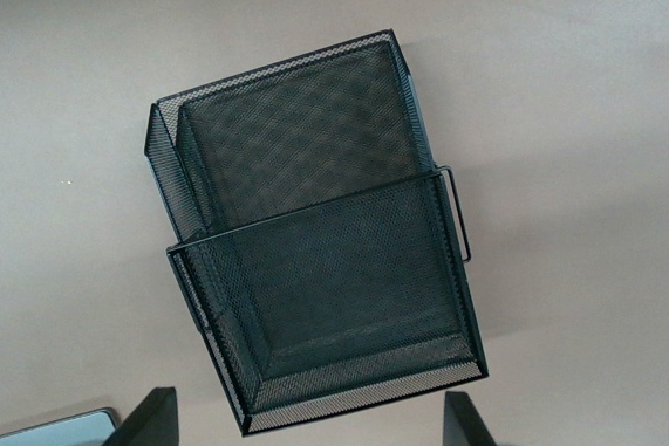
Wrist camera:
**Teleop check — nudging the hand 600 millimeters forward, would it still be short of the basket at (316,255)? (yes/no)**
no

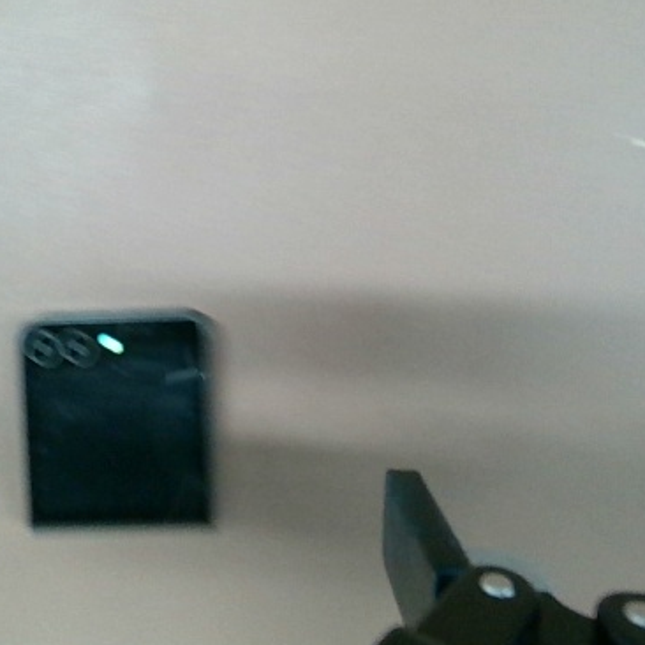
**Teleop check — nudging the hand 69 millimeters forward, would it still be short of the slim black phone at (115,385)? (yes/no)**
yes

